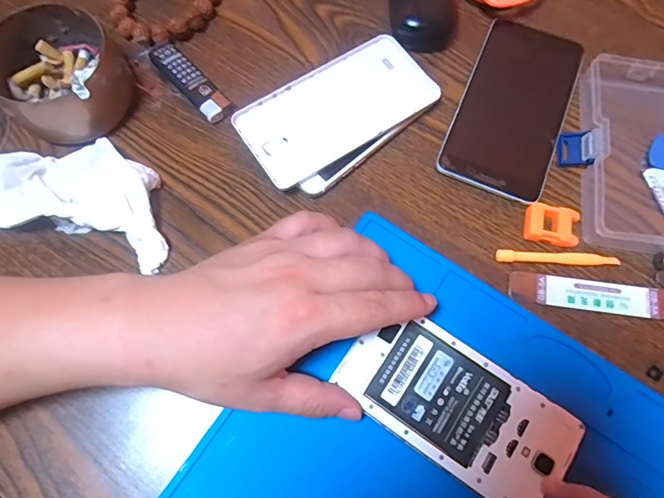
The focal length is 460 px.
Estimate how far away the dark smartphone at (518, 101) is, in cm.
34.8
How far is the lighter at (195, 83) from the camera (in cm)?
35.1
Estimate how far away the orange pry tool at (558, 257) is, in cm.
31.1
